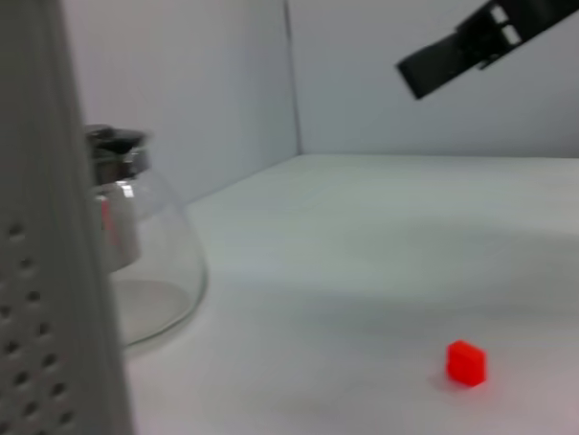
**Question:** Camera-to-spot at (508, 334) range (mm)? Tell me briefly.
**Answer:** 318mm.

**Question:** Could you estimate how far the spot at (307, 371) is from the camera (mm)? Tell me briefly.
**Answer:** Approximately 300mm.

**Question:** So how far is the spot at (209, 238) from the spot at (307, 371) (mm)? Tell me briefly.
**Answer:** I get 243mm.

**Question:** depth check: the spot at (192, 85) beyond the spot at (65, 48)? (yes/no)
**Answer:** yes

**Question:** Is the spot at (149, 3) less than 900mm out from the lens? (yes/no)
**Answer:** yes

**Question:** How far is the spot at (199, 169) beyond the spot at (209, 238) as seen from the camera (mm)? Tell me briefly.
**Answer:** The spot at (199, 169) is farther by 129mm.

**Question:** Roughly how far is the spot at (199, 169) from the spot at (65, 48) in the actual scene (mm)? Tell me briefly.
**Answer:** Around 475mm.

